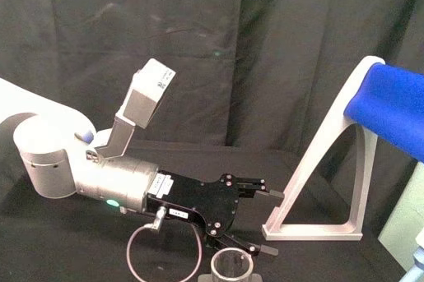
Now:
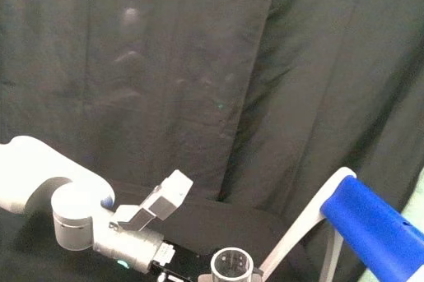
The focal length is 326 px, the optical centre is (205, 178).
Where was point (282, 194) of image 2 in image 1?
[296, 128]
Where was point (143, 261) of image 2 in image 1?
[136, 195]
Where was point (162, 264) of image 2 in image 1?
[159, 196]
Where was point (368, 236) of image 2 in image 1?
[412, 123]
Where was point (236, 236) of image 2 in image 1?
[250, 177]
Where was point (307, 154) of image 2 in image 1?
[319, 77]
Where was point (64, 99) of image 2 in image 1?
[38, 52]
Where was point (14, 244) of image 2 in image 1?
out of view
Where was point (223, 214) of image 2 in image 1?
[233, 158]
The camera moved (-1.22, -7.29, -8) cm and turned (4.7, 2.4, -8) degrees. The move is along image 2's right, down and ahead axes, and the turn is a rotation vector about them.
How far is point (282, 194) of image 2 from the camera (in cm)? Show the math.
In image 1: (296, 128)
Lens distortion: small
Corrected for the turn = (296, 128) rotated by (-4.7, -2.4, 8) degrees = (285, 167)
Parallax in y = 167 - 194 = -27 px
Pixels from centre = 167 - 178 = -11 px
Depth = (focal length · move down - pixels from centre · move ahead) / parallax = (326 · (-7.29) - (-11) · (-8)) / (-27) = (-2376.54 - 88) / (-27) = -2464.54 / (-27) = 91.3 cm
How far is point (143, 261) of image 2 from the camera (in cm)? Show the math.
In image 1: (136, 195)
Lens distortion: small
Corrected for the turn = (136, 195) rotated by (-4.7, -2.4, 8) degrees = (118, 211)
Parallax in y = 211 - 261 = -50 px
Pixels from centre = 211 - 178 = 33 px
Depth = (focal length · move down - pixels from centre · move ahead) / parallax = (326 · (-7.29) - 33 · (-8)) / (-50) = (-2376.54 - (-264)) / (-50) = -2112.54 / (-50) = 42.3 cm
